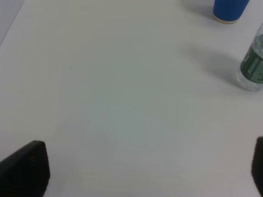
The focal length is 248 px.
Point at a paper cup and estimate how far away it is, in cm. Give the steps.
Location: (229, 9)
Edge pixels: (213, 11), (243, 11)
Apparent size = 243 − 213 = 30 px
True size ≈ 5.8 cm
Distance from the camera = focal length × true size / apparent size = 248 × 5.8 / 30 = 47.9 cm
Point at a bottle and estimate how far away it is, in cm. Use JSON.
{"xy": [252, 68], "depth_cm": 38.8}
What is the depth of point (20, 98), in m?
0.410
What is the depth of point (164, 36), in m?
0.519
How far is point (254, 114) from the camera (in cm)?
40.3
